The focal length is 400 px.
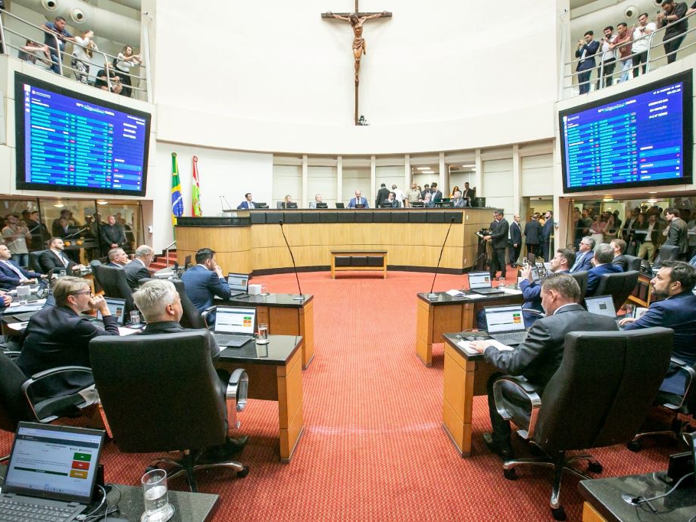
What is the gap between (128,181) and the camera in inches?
330

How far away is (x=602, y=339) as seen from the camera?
1.72 meters

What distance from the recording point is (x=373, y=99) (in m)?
12.5

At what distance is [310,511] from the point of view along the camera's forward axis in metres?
2.09

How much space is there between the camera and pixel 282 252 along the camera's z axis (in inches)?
405

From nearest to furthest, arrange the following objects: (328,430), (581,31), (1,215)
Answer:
(328,430), (1,215), (581,31)

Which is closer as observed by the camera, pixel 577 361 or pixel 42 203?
pixel 577 361

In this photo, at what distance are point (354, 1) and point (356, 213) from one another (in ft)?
21.5

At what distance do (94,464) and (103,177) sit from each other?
805cm

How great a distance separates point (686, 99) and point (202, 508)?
8.00m

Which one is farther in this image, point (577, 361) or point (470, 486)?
point (470, 486)

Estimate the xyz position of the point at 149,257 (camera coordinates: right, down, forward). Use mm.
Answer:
(-2377, -41, 4688)

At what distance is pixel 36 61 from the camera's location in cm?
725

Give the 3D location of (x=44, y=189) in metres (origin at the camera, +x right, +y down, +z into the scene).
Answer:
(-5.10, -1.20, 6.54)

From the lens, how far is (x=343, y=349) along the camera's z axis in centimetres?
466

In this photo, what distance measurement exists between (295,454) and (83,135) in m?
7.39

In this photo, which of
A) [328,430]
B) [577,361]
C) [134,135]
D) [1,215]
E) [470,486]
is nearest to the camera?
[577,361]

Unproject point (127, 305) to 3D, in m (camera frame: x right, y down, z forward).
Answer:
(-2.22, 0.45, 3.93)

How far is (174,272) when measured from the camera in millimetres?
5380

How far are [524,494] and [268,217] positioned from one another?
8635 millimetres

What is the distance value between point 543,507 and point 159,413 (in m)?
2.02

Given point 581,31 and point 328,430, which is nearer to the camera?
point 328,430

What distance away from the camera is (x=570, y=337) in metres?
1.75
